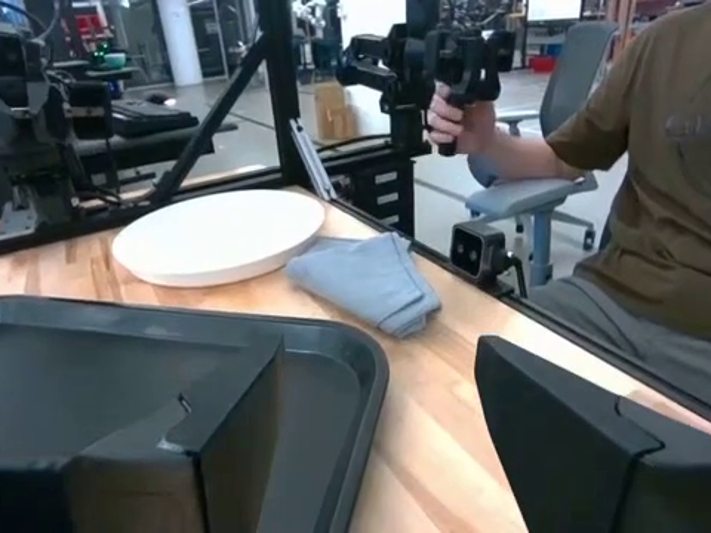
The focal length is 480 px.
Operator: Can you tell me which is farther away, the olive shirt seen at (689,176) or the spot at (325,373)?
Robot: The olive shirt seen at (689,176).
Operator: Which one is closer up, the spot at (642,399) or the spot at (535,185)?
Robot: The spot at (642,399).
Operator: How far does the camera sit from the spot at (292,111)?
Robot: 77.5 cm.
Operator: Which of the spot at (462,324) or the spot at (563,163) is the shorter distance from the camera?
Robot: The spot at (462,324).
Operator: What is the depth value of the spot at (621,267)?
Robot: 78.5 cm.
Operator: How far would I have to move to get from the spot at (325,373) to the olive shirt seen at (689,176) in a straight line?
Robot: 60.1 cm.
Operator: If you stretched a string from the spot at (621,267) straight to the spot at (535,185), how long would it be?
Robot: 27.2 cm.
